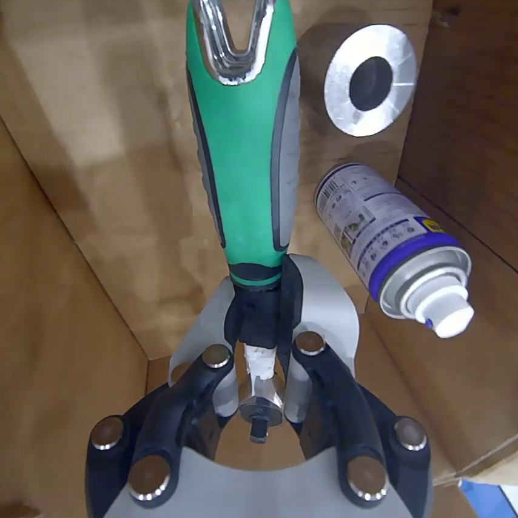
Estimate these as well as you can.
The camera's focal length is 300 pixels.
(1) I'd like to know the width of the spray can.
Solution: About 45 millimeters
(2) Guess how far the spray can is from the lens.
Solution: About 132 millimeters
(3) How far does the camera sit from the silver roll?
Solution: About 118 millimeters
